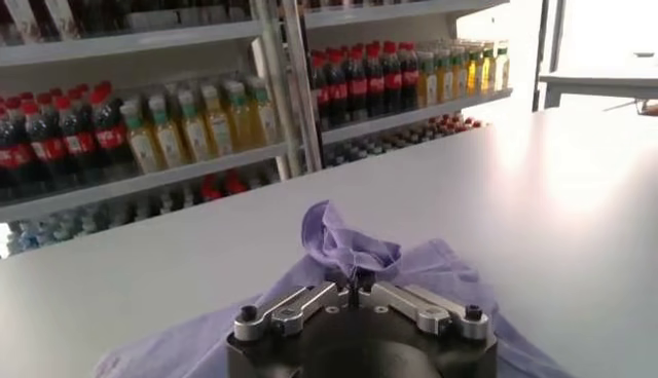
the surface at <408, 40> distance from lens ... 61 inches
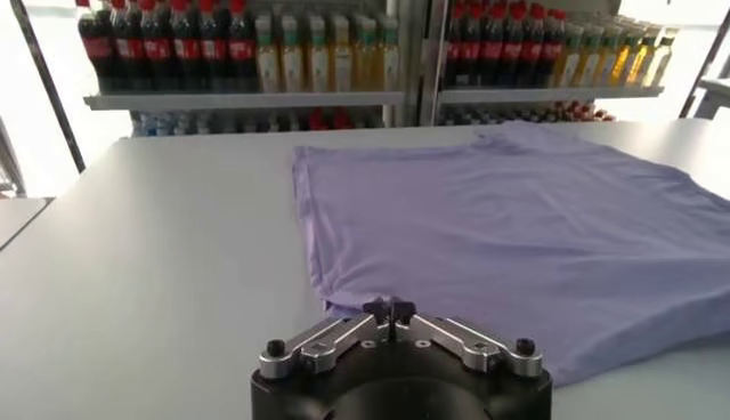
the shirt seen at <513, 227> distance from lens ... 16 inches
